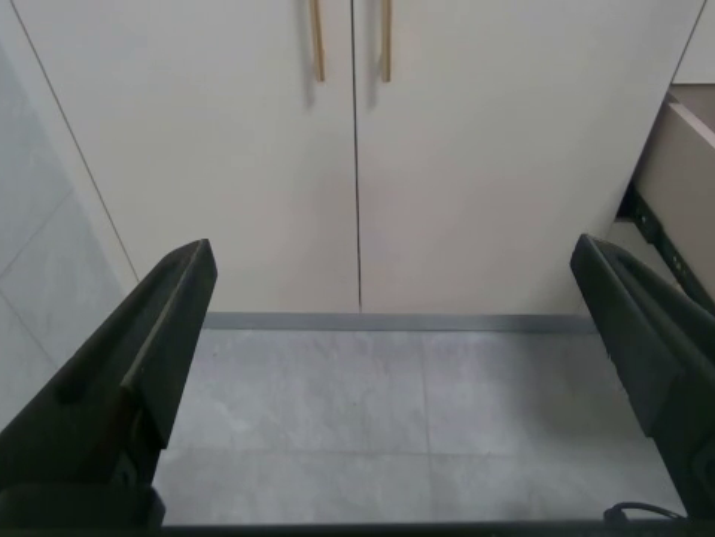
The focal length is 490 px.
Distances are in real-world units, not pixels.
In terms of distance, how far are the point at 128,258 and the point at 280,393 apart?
383 mm

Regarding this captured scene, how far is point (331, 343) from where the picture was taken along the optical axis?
3.511 feet

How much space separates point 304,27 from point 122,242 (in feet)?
1.627

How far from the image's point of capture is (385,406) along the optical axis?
0.951 m

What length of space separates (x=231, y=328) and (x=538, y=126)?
75.2 cm

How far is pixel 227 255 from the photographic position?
0.882 m

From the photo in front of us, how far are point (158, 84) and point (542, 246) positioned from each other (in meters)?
0.666

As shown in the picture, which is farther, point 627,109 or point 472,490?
point 472,490

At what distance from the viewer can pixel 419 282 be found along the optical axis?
929 mm

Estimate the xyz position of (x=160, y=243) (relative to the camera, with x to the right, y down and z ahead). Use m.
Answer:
(-0.348, -0.043, 0.862)

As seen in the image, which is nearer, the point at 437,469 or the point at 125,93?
the point at 125,93

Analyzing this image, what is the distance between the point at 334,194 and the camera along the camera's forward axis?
0.796m

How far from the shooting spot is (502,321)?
42.40 inches

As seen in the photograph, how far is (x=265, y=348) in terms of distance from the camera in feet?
3.468

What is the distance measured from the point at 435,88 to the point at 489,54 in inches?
3.17

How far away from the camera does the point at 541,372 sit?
100.6 cm

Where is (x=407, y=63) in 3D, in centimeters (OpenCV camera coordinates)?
(6.6, -27.3, 65.1)

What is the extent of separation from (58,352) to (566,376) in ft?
3.059

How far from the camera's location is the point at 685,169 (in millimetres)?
654

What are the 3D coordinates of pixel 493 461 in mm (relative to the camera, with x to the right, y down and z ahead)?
(243, 344, 862)
